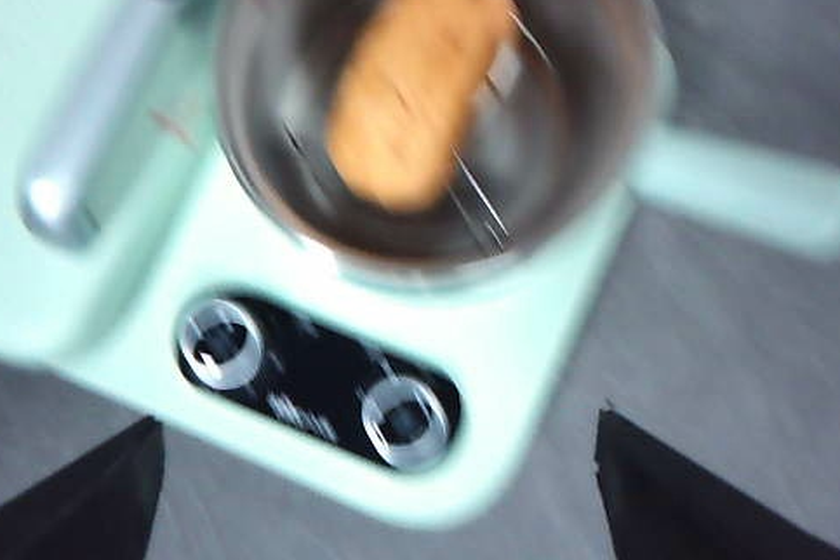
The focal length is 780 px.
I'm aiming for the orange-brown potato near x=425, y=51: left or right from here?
Right.
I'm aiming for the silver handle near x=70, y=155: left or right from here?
Left.
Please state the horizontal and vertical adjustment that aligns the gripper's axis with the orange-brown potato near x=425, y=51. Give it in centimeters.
2 cm right; 4 cm up.
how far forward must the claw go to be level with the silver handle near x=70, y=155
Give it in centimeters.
18 cm.
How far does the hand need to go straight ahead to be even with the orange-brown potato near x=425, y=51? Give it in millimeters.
174 mm.
